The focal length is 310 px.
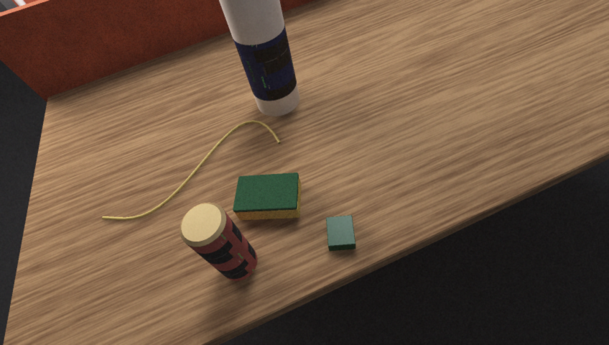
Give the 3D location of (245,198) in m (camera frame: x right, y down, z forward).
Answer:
(-0.088, 0.039, 0.467)

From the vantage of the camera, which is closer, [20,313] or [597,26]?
[20,313]

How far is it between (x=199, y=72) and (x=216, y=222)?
516 millimetres

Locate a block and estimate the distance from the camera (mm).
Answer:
[340,233], 426 mm

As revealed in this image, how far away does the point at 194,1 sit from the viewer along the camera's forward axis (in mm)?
736

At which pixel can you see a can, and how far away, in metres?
(218,241), 0.331 metres

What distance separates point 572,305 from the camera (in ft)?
3.262

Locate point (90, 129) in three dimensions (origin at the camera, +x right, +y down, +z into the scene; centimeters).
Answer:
(-46.3, -9.3, 66.9)

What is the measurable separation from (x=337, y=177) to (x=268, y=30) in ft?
0.822

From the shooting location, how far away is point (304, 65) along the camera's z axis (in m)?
0.686

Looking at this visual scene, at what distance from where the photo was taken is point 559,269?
1.059m

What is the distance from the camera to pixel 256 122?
0.599 m

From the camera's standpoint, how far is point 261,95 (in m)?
0.571

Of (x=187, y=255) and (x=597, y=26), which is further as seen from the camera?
(x=597, y=26)

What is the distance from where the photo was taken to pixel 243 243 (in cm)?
38.4

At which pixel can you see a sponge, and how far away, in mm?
[268,196], 462 mm

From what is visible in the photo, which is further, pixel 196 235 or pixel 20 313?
pixel 20 313

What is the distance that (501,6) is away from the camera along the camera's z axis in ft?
2.302

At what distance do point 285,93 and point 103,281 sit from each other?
0.420m

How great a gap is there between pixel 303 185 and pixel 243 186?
0.318ft
